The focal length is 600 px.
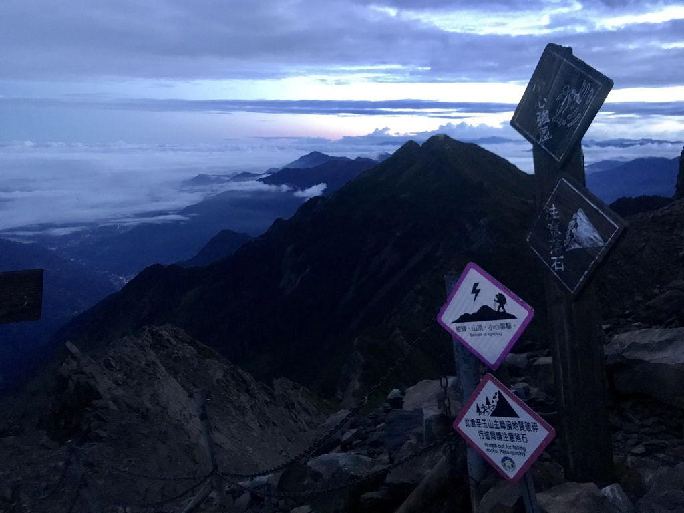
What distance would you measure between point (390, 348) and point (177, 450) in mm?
33542

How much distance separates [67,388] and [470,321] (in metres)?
12.9

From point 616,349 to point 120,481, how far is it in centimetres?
848

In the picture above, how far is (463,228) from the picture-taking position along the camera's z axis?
65562mm

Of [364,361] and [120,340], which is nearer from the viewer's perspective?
[120,340]

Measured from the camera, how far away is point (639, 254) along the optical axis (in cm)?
2645

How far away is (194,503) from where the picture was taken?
24.4ft

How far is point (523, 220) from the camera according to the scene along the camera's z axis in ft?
203

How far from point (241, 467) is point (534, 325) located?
31828mm

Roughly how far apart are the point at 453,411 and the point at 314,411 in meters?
18.8

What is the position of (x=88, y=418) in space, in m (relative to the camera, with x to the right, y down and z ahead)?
(-5.37, 3.43, 12.82)

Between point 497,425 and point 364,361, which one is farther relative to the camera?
point 364,361

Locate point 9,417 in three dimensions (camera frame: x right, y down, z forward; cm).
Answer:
(-905, 437, 1644)

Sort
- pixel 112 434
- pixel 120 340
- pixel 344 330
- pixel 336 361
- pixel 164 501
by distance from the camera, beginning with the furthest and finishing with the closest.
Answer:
1. pixel 344 330
2. pixel 336 361
3. pixel 120 340
4. pixel 112 434
5. pixel 164 501

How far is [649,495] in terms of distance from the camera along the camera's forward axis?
4371mm

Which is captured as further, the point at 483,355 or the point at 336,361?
the point at 336,361

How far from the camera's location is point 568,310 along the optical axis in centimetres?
445

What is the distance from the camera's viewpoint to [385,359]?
1684 inches

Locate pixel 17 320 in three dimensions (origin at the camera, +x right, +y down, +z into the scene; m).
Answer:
(-2.15, 0.42, 4.00)

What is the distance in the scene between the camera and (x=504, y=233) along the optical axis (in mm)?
57625

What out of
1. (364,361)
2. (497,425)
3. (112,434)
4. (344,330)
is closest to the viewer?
(497,425)

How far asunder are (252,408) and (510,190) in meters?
60.4

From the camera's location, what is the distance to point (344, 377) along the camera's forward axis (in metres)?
44.0
